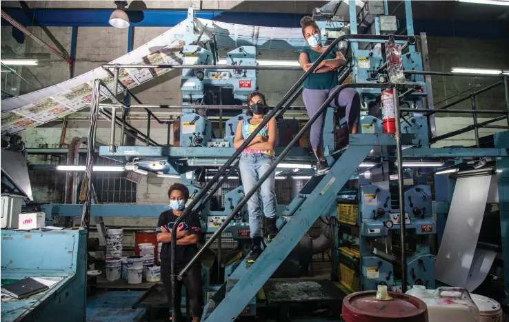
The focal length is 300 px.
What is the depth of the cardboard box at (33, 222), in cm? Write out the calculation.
Edges: (18, 221), (45, 220)
Physical size ≈ 33.1 cm
Size in pixels = √((45 - 18)² + (221 - 220)²) = 27 px
Distance = focal length × physical size / size in pixels = 300 × 33.1 / 27 = 367.8 cm
